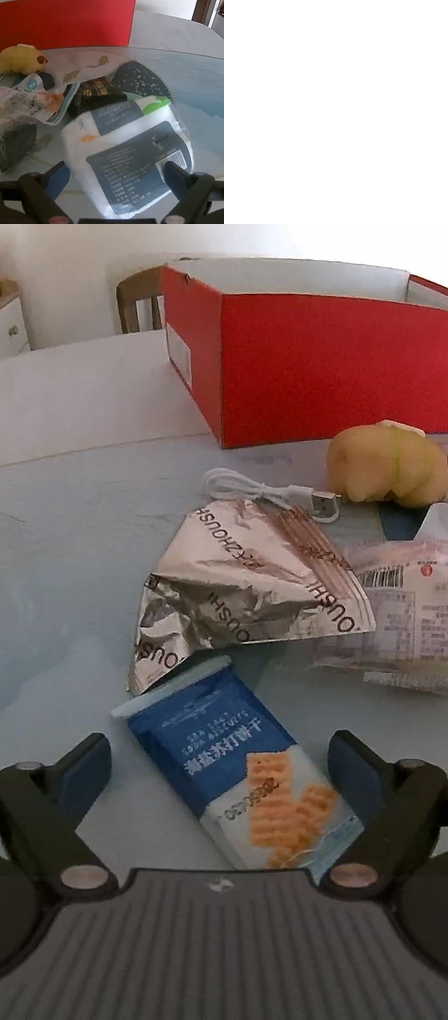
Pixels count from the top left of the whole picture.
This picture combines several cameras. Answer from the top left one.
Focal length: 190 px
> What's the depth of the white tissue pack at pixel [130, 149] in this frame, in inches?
6.4
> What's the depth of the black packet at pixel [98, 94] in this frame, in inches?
9.0
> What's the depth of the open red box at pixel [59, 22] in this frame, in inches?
12.6
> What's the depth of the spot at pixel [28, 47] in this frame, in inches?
10.6
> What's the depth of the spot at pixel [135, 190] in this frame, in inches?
5.4
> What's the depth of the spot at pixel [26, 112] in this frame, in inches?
8.5
